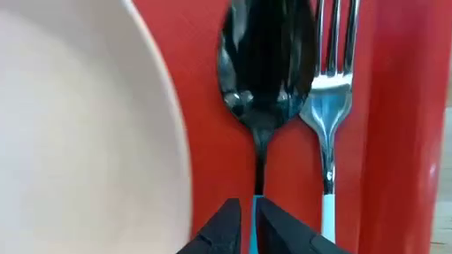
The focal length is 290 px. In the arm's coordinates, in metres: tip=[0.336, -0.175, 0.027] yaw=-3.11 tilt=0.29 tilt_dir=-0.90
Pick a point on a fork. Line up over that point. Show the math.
Fork: at (334, 53)
Spot straight below the gripper: (256, 190)
Gap right in the picture ≈ 0.034 m
Gap up in the picture ≈ 0.064 m
Picture right, in the arm's axes = (cos(yaw), sin(yaw)) = (cos(-3.11), sin(-3.11)) = (-1.000, -0.032)
Picture up, in the arm's axes = (-sin(yaw), cos(yaw)) = (0.032, -1.000)
Move = gap right × picture right + gap up × picture up = 0.034 × (-1.000, -0.032) + 0.064 × (0.032, -1.000) = (-0.032, -0.065) m
Target = tip + move = (0.336, -0.175) + (-0.032, -0.065) = (0.304, -0.240) m
Distance to move = √((-0.032)² + (-0.065)²) = 0.072 m
Lined up before moving (within 0.02 m)? 0.072 ≥ 0.02, so no
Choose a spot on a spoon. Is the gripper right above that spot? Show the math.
Spoon: at (264, 71)
Spot straight below the gripper: (256, 190)
Gap right in the picture ≈ 0.003 m
Gap up in the picture ≈ 0.056 m
Picture right, in the arm's axes = (cos(yaw), sin(yaw)) = (cos(-3.11), sin(-3.11)) = (-1.000, -0.032)
Picture up, in the arm's axes = (-sin(yaw), cos(yaw)) = (0.032, -1.000)
Move = gap right × picture right + gap up × picture up = 0.003 × (-1.000, -0.032) + 0.056 × (0.032, -1.000) = (-0.001, -0.056) m
Target = tip + move = (0.336, -0.175) + (-0.001, -0.056) = (0.335, -0.231) m
Distance to move = √((-0.001)² + (-0.056)²) = 0.056 m
Lined up (within 0.02 m)? 0.056 ≥ 0.02, so no
